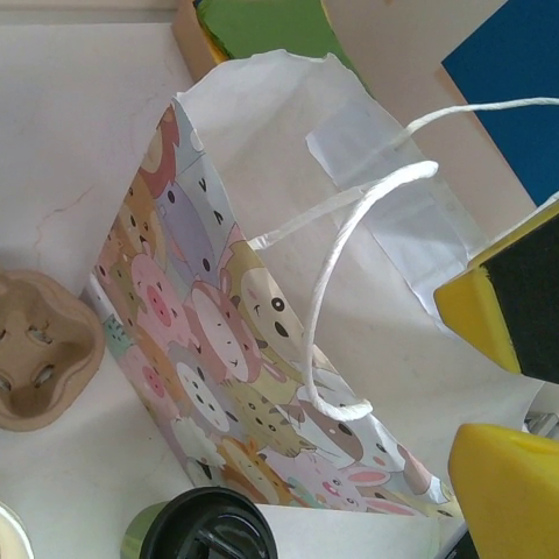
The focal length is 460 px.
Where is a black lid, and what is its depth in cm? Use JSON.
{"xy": [210, 523], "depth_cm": 26.8}
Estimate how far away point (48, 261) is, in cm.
41.4
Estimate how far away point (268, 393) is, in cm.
21.7
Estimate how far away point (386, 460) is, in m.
0.177
